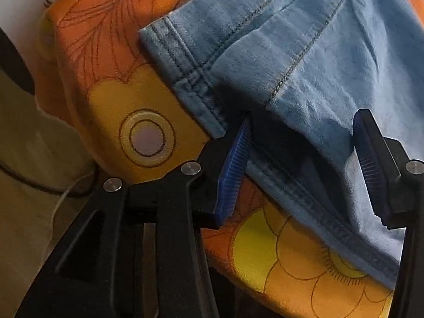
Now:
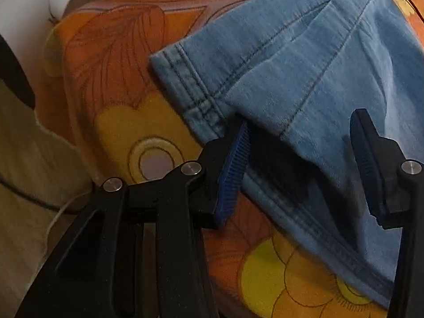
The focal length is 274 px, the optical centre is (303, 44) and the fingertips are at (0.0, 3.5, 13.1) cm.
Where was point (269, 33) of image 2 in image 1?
[258, 3]
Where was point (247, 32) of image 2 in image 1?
[236, 3]
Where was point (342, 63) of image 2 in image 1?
[334, 32]
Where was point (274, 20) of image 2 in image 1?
out of view
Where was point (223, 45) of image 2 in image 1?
[211, 16]
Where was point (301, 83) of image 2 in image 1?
[290, 52]
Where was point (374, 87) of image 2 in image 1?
[366, 56]
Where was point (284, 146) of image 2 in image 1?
[271, 115]
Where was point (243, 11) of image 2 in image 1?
out of view
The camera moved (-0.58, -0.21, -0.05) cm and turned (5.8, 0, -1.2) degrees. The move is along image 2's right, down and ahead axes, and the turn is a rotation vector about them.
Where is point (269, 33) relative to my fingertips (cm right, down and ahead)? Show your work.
In image 1: (258, 3)
Lens distortion: small
With the camera's turn undone = (258, 3) rotated by (-5.8, 0, 1.2) degrees = (259, 30)
Parallax in x = 259 - 269 = -10 px
Pixels from centre = 259 - 303 = -44 px
Depth = (focal length * move right - pixels from centre * move ahead) / parallax = (274 * (-0.58) - (-44) * (-0.05)) / (-10) = (-158.92 - 2.2) / (-10) = -161.12 / (-10) = 16.1 cm
Right of the camera = (x - centre x) * depth / focal length = (269 - 303) * 16.1 / 274 = -2.0 cm
Down from the camera = (y - centre y) * depth / focal length = (33 - 44) * 16.1 / 274 = -0.6 cm
From the fingertips = (right, down, depth) - fingertips = (-2.0, -0.6, 16.1) - (0.0, 3.5, 13.1) = (-2.0, -4.1, 3.0) cm
Between the fingers? no
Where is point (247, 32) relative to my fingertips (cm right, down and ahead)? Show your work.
In image 1: (236, 3)
Lens distortion: too large to triangulate
Depth by eye ≈ 14.5 cm
Right of the camera = (x - centre x) * depth / focal length = (247 - 303) * 14.5 / 274 = -3.0 cm
Down from the camera = (y - centre y) * depth / focal length = (32 - 44) * 14.5 / 274 = -0.6 cm
From the fingertips = (right, down, depth) - fingertips = (-3.0, -0.6, 14.5) - (0.0, 3.5, 13.1) = (-3.0, -4.1, 1.4) cm
Between the fingers? no
